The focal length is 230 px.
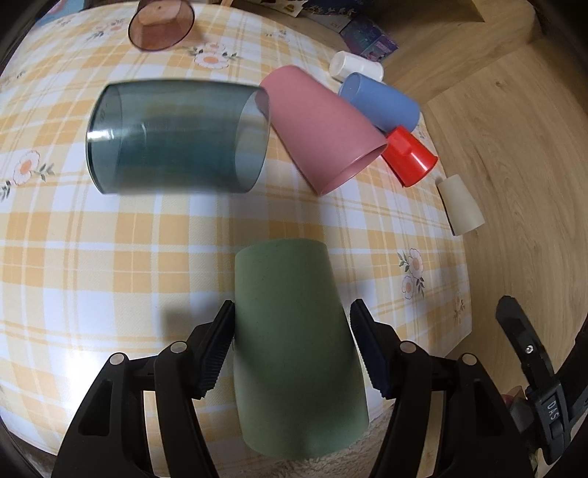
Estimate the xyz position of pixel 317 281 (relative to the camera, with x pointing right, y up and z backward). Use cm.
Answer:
(1.1, -1.6, -9.7)

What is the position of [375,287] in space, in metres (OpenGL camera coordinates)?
(0.079, -0.041, -0.203)

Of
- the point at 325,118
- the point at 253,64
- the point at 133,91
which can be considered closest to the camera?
the point at 133,91

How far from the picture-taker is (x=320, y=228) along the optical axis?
0.606 ft

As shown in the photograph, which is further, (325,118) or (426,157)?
(426,157)

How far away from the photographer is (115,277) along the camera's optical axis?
10.1cm

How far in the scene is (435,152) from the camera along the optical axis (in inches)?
17.23

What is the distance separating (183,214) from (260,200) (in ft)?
0.188

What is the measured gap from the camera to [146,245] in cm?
11.5

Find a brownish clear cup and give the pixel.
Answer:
[161, 24]

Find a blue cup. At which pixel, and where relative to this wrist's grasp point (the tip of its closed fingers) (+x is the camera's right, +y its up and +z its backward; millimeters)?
[382,100], offset (115, 218, -100)

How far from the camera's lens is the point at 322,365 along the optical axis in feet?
0.250

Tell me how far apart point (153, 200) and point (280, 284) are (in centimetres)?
9.9

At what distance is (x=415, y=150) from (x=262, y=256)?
9.56 inches

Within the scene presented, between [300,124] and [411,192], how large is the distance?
22.1cm

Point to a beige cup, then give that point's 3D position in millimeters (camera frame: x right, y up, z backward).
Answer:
(461,205), at (303, 69, -320)

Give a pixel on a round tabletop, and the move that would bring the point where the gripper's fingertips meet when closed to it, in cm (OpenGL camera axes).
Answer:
(110, 257), offset (-10.7, 2.7, 3.0)

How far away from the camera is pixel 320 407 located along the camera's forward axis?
6.6 cm

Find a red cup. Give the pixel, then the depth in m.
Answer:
(410, 156), 0.237 m

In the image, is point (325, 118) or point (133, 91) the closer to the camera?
point (133, 91)

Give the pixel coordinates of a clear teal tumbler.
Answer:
(176, 135)

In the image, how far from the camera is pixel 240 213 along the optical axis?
5.97 inches

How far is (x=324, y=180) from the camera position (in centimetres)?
15.4
